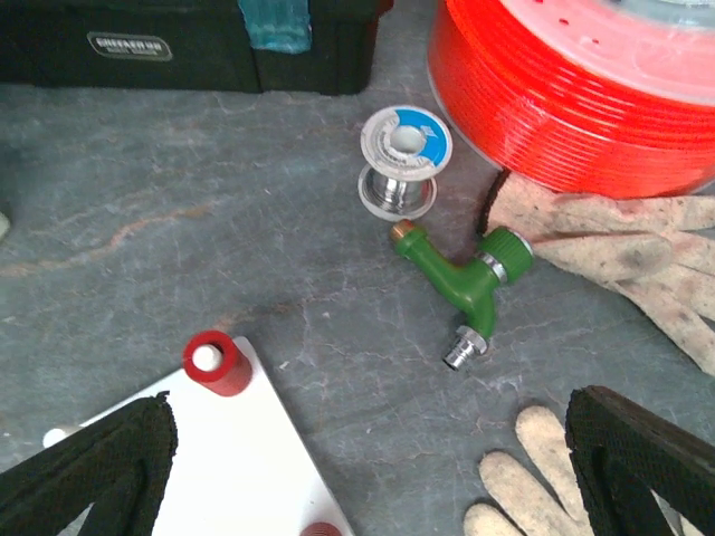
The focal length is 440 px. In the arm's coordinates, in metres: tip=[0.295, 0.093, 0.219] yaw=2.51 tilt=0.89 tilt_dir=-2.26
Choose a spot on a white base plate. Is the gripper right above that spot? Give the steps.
White base plate: pixel (244, 477)
Where the gripper would land: (342, 444)
Gap right in the picture ~ -0.061 m
Gap up in the picture ~ -0.020 m
Picture right, in the arm's axes = (cos(yaw), sin(yaw)) = (cos(2.51), sin(2.51)) = (-0.807, 0.590)
Picture up, in the arm's axes = (-sin(yaw), cos(yaw)) = (-0.590, -0.807)
Move = gap right * picture right + gap up * picture up = -0.061 * (-0.807, 0.590) + (-0.020) * (-0.590, -0.807) = (0.061, -0.020) m
New position = tip + move = (0.295, 0.093) + (0.061, -0.020) = (0.356, 0.073) m
Distance to move = sqrt(0.061**2 + (-0.020)**2) = 0.064 m
Lined up (within 0.02 m)? 0.064 >= 0.02, so no
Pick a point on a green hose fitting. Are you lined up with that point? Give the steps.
Green hose fitting: pixel (505, 256)
Where the gripper would land: (342, 444)
Gap right in the picture ~ 0.111 m
Gap up in the picture ~ 0.121 m
Picture right, in the arm's axes = (cos(yaw), sin(yaw)) = (cos(2.51), sin(2.51)) = (-0.807, 0.590)
Picture up, in the arm's axes = (-sin(yaw), cos(yaw)) = (-0.590, -0.807)
Move = gap right * picture right + gap up * picture up = 0.111 * (-0.807, 0.590) + 0.121 * (-0.590, -0.807) = (-0.161, -0.032) m
New position = tip + move = (0.295, 0.093) + (-0.161, -0.032) = (0.134, 0.061) m
Distance to move = sqrt((-0.161)**2 + (-0.032)**2) = 0.164 m
Lined up (within 0.02 m)? 0.164 >= 0.02, so no
